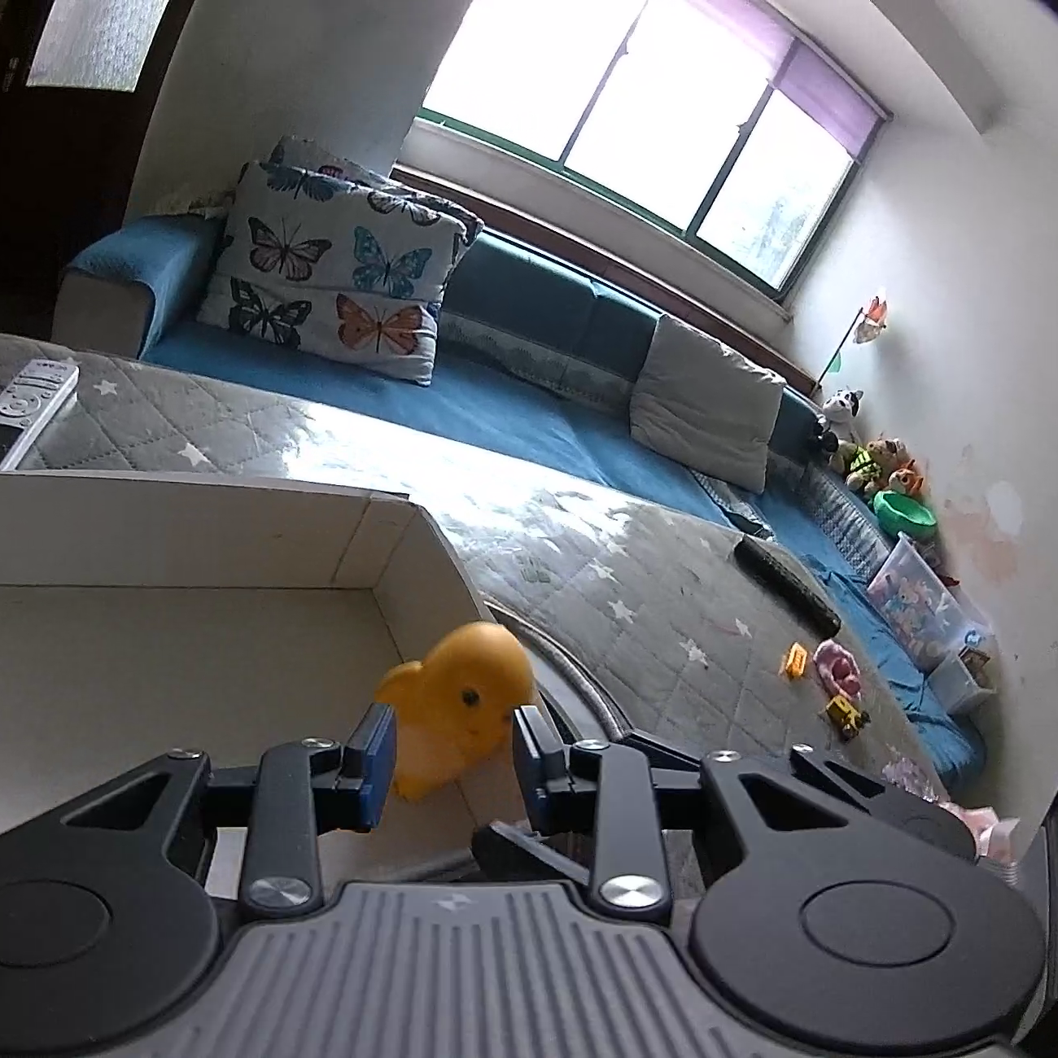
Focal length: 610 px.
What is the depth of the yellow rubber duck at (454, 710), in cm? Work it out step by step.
Actual size ≈ 4.6 cm
Opposite edges: (423, 660), (484, 759)
Size in the image = √((484 - 423)² + (759 - 660)²) = 116 px
Distance from the camera = focal length × actual size / size in the image = 610 × 4.6 / 116 = 24.2 cm
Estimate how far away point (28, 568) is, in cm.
24.2
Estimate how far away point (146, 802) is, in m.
0.080
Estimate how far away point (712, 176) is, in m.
2.170
